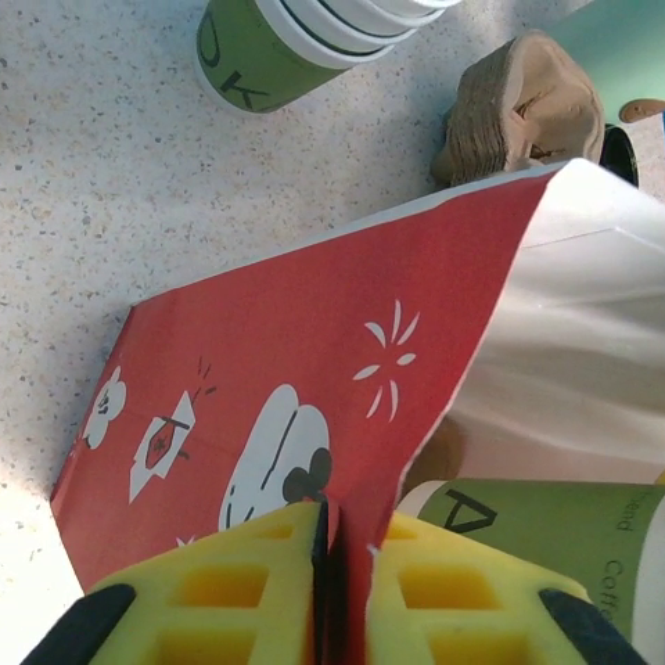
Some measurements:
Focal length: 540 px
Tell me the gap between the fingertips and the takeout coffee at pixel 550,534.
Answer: 3.5 inches
